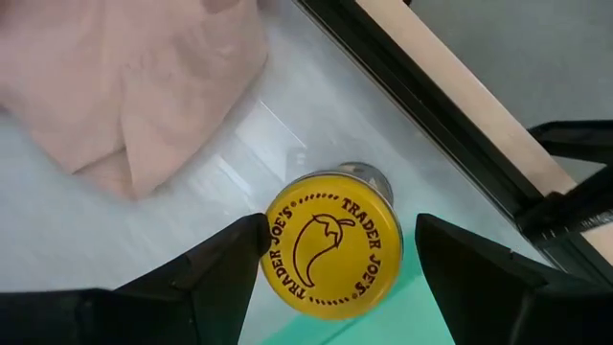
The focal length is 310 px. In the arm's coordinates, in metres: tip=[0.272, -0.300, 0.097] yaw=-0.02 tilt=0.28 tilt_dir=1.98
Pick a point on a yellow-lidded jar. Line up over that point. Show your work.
Yellow-lidded jar: at (331, 243)
Spot straight below the gripper: (342, 226)
Error right in the picture ≈ -0.003 m
Error up in the picture ≈ -0.003 m
Picture right, in the arm's axes = (cos(yaw), sin(yaw)) = (cos(-0.02), sin(-0.02)) = (1.000, -0.020)
Picture up, in the arm's axes = (-sin(yaw), cos(yaw)) = (0.020, 1.000)
Move = error right × picture right + error up × picture up = -0.003 × (1.000, -0.020) + (-0.003) × (0.020, 1.000) = (-0.003, -0.003) m
Goal = tip + move = (0.272, -0.300) + (-0.003, -0.003) = (0.269, -0.303) m
Length of the move = √((-0.003)² + (-0.003)²) = 0.004 m
Already lined up (within 0.02 m)? 0.004 < 0.02, so yes
